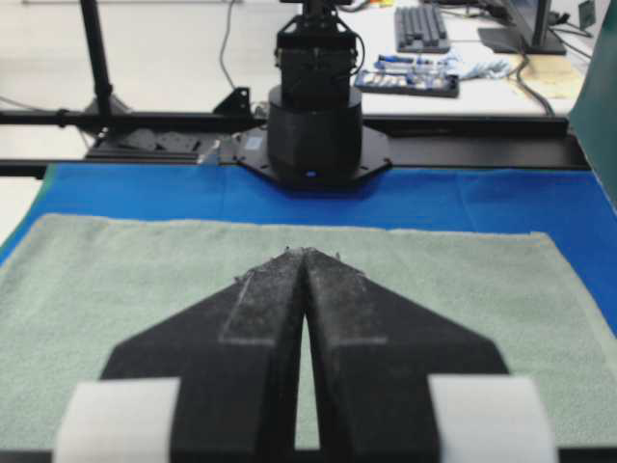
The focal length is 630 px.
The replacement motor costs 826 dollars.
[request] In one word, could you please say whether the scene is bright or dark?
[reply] Bright
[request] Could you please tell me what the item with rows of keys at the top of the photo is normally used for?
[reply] Typing on a computer
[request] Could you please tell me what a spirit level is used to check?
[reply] Whether a surface is level
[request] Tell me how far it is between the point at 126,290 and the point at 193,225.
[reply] 10.4 cm.
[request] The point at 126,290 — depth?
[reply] 50.8 cm.
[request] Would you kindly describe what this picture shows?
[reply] A dark gripper with light-coloured tips reaches over a pale green cloth laid on a blue surface, with a black robot base and some computer equipment behind it.
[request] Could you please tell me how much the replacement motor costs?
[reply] The replacement motor costs 826 dollars.
